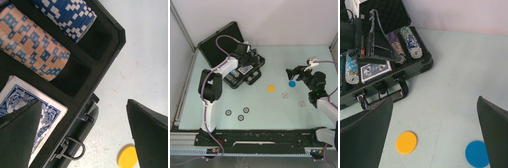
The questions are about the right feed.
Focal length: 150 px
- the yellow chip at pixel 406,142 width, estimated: 0.05 meters
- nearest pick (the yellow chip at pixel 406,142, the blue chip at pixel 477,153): the blue chip
